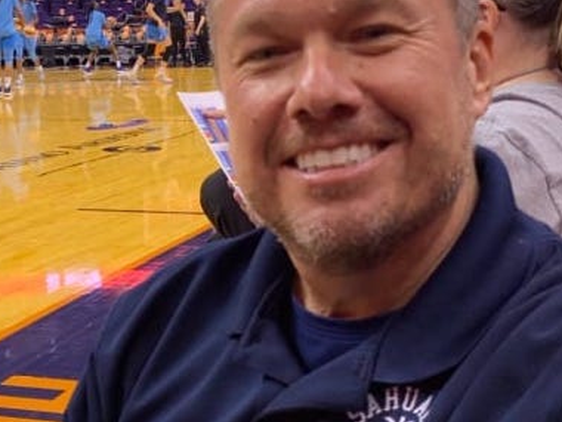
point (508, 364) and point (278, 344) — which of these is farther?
point (278, 344)

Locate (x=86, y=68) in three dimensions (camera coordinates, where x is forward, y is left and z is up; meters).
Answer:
(17.40, 3.08, 2.26)

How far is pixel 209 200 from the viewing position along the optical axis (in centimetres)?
298

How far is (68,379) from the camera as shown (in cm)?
305

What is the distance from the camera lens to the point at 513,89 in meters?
1.67

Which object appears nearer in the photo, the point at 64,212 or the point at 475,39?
the point at 475,39

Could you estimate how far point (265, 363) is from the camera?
3.32 feet

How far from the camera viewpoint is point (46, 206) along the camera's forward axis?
558 centimetres

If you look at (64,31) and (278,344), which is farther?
(64,31)

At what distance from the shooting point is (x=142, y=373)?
1.11 metres

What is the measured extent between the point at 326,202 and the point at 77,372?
7.47 feet

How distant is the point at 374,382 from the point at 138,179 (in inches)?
220

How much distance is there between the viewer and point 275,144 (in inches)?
40.1

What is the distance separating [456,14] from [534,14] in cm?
72

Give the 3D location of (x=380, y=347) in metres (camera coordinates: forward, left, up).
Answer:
(0.94, -0.08, -0.11)

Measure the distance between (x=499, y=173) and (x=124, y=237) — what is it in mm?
3905

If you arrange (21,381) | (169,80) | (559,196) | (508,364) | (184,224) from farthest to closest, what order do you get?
1. (169,80)
2. (184,224)
3. (21,381)
4. (559,196)
5. (508,364)

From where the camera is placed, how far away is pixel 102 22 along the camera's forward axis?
17870 mm

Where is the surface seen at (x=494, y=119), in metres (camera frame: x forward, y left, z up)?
(1.61, -0.30, 0.13)

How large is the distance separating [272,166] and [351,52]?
13 cm

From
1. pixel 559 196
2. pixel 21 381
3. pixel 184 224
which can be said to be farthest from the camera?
pixel 184 224

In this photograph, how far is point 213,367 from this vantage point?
105 centimetres

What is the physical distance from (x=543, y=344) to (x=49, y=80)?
1573cm
